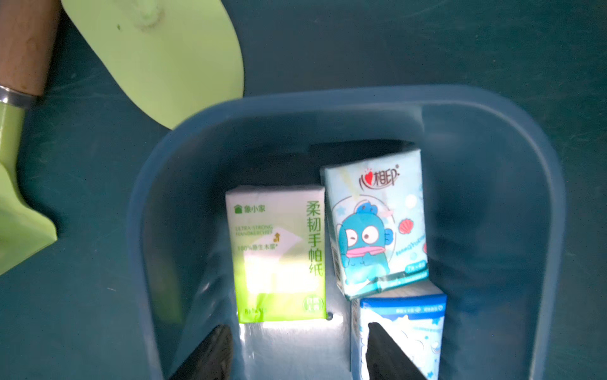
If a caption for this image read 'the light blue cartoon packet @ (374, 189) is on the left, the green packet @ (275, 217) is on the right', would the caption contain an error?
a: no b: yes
b
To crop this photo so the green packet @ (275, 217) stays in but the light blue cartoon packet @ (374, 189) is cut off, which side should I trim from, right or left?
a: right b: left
a
